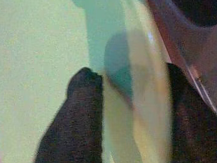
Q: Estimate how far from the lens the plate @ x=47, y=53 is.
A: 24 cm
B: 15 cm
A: B
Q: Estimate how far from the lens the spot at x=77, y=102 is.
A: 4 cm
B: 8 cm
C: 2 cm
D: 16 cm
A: B
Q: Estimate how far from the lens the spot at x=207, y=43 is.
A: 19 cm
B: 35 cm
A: A
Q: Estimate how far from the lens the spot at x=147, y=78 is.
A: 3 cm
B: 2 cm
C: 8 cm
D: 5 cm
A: C
